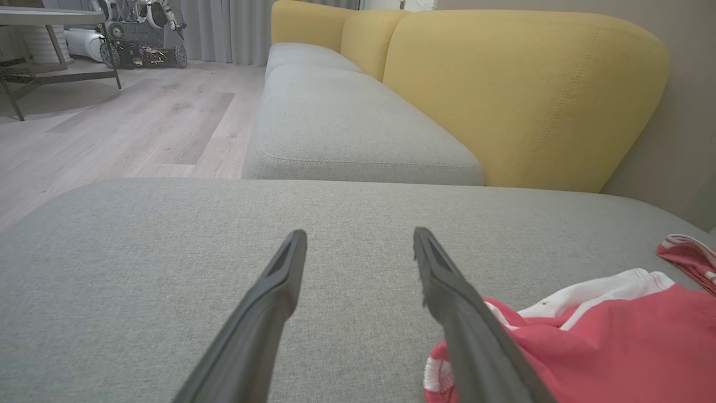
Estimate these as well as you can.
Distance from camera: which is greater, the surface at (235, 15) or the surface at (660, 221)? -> the surface at (235, 15)
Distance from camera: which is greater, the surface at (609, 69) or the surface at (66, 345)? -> the surface at (609, 69)
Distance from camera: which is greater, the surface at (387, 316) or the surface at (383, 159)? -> the surface at (383, 159)
